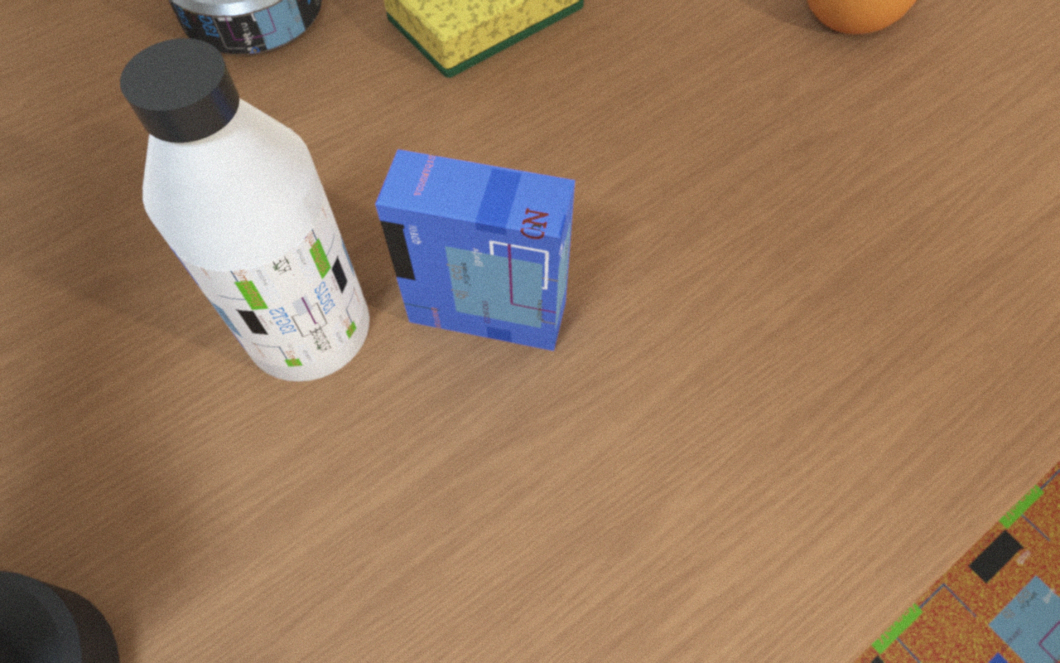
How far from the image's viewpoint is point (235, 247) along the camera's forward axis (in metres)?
0.248

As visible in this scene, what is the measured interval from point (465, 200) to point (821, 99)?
253 millimetres

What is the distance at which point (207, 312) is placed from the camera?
0.355m

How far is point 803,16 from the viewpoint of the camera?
0.455 meters

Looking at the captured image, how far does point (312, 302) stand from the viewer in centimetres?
29.2

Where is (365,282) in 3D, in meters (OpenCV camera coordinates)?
(-0.080, -0.024, 0.363)

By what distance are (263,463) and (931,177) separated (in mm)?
361

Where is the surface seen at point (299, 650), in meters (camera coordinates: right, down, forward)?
(-0.087, 0.121, 0.283)

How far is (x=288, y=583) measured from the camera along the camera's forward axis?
0.967 feet

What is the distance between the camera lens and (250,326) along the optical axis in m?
0.293

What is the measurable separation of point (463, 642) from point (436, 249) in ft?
0.495

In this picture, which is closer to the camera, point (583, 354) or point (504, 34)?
point (583, 354)

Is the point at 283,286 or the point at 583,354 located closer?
the point at 283,286

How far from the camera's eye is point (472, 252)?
28.7 centimetres

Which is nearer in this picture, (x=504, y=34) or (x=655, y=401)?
(x=655, y=401)

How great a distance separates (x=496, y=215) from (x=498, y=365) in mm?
91

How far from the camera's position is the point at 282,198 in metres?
0.248
